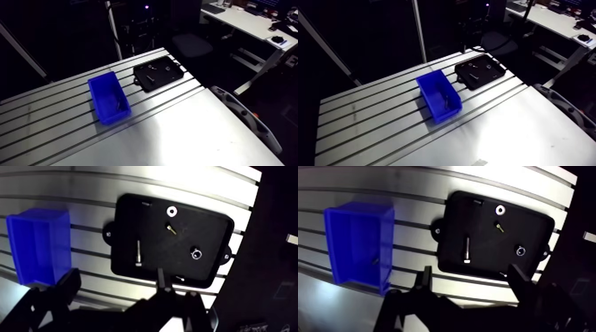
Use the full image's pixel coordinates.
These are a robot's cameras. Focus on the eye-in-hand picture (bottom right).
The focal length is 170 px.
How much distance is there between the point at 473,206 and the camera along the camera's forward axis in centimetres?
27.4

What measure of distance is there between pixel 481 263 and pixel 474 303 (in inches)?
4.52

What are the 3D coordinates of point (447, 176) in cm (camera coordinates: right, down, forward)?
(1.0, -12.1, 25.6)

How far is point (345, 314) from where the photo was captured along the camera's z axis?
1.355 feet

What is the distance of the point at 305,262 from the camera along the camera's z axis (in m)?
0.356

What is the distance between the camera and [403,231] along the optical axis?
1.000 feet

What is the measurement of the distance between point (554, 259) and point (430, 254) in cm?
153.7

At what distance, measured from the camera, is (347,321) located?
1.403 ft

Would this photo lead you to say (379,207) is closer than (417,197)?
Yes

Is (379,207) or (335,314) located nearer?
(379,207)

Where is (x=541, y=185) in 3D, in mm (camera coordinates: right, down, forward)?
(180, -117, 249)

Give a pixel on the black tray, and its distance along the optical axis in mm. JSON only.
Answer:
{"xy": [489, 256], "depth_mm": 315}

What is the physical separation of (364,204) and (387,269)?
12.5 cm

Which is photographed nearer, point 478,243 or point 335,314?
point 478,243

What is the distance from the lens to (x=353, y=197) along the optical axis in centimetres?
27.7

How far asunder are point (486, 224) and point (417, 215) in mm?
121

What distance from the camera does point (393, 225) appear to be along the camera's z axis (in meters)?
0.295

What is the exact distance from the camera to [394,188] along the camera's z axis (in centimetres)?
26.8
